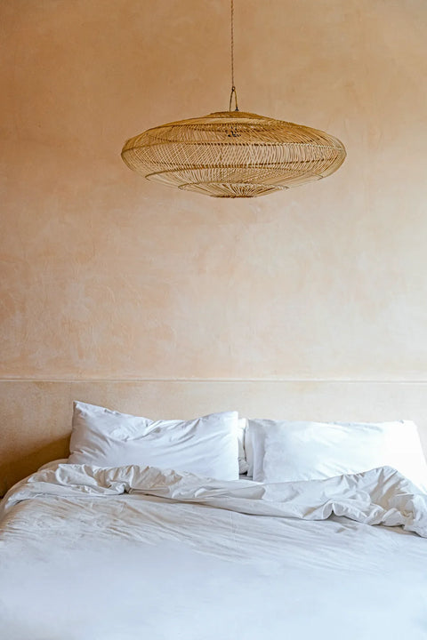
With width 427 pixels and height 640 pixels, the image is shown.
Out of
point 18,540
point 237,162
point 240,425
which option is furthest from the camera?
point 240,425

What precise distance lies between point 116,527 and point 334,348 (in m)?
1.69

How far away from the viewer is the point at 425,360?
12.8ft

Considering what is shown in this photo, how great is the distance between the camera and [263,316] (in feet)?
12.8

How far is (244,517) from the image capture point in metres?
2.78

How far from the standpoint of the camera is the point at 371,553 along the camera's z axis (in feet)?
8.02

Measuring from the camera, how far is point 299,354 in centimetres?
390

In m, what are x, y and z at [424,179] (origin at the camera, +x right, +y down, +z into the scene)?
(1.12, -0.75, 3.92)

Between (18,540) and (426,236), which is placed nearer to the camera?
(18,540)

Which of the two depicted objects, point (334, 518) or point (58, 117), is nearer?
point (334, 518)

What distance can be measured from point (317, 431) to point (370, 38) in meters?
2.09

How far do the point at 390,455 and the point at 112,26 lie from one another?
103 inches

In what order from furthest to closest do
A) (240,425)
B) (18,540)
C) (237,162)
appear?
(240,425) > (237,162) > (18,540)

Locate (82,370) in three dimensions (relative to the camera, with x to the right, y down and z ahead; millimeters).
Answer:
(-685, 263, 3854)

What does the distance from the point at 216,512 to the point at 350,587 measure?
0.78 metres

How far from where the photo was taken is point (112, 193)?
3891 millimetres

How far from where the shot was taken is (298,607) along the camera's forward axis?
206cm

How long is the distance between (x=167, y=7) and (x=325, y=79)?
914 mm

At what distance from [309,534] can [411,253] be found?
186cm

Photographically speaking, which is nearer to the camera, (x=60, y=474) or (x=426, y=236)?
(x=60, y=474)

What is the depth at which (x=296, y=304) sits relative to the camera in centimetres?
391

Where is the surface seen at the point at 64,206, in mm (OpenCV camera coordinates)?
(-784, -597, 3881)

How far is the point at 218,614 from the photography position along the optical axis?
6.64ft
